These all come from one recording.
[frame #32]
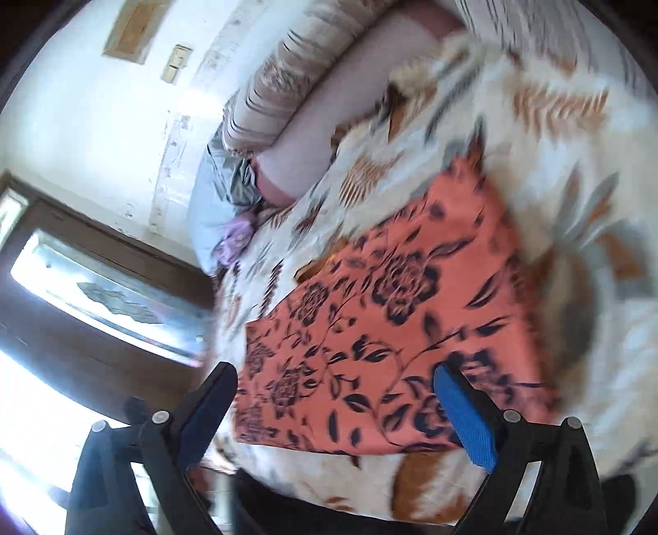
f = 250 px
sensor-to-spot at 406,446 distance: 15.7 centimetres
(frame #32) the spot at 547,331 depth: 12.4 centimetres
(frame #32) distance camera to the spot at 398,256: 24.9 centimetres
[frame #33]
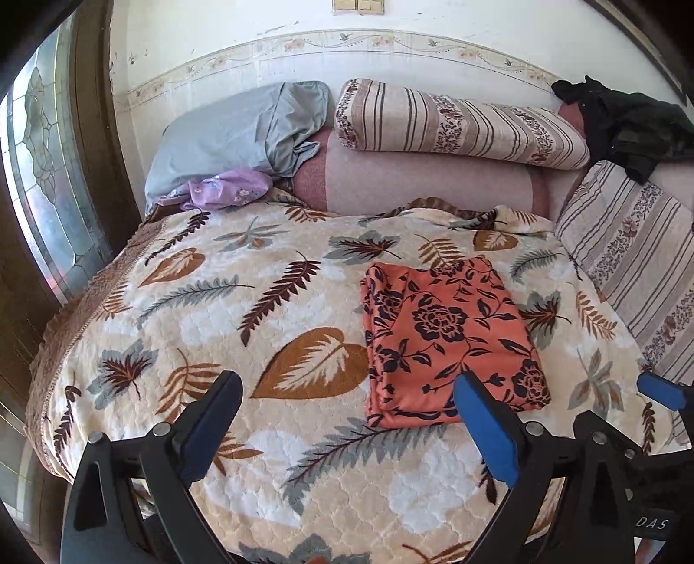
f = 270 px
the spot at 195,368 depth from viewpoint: 32.1 centimetres
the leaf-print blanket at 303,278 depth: 47.5 centimetres
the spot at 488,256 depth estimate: 54.1 centimetres
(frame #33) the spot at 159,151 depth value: 68.9 centimetres
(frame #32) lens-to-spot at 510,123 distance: 19.1 centimetres
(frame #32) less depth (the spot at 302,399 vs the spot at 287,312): the spot at 302,399
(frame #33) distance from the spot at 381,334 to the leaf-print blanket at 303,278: 21.5 centimetres
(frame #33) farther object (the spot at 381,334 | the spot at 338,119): the spot at 338,119
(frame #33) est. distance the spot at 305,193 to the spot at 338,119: 23.4 centimetres
